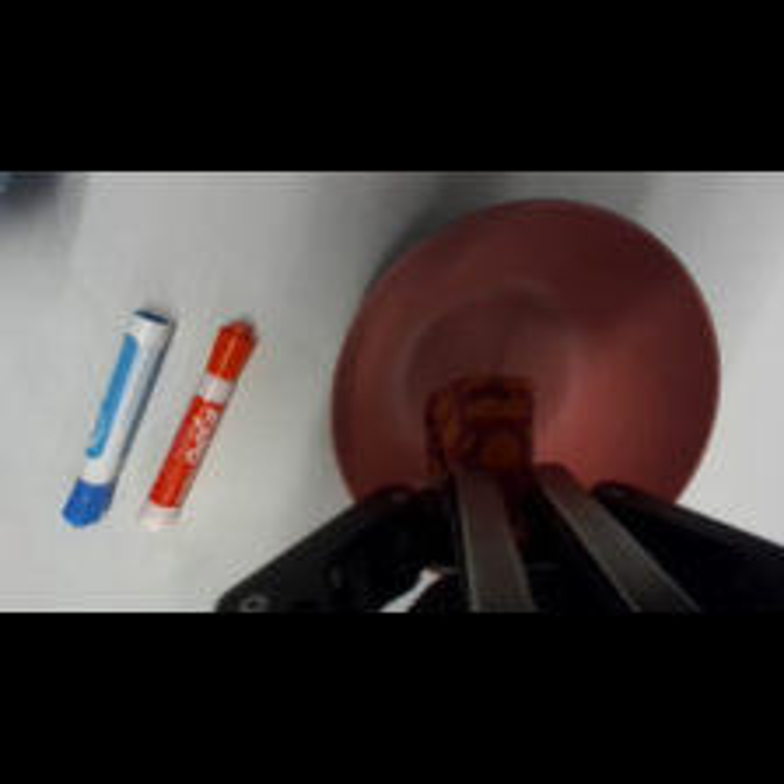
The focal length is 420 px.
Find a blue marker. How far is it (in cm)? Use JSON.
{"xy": [148, 337], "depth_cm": 20.9}
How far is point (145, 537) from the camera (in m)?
0.25
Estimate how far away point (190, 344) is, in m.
0.23
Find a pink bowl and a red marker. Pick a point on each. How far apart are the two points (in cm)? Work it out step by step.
Pink bowl: pixel (614, 337), depth: about 23.0 cm
Red marker: pixel (236, 344), depth: about 21.4 cm
Difference in the image plane: about 19.9 cm
Depth difference = 23.0 - 21.4 = 1.6 cm
Distance = sqrt(difference in the image plane^2 + depth difference^2) = sqrt(19.9^2 + 1.6^2) = 20.0 cm
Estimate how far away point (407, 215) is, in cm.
22.2
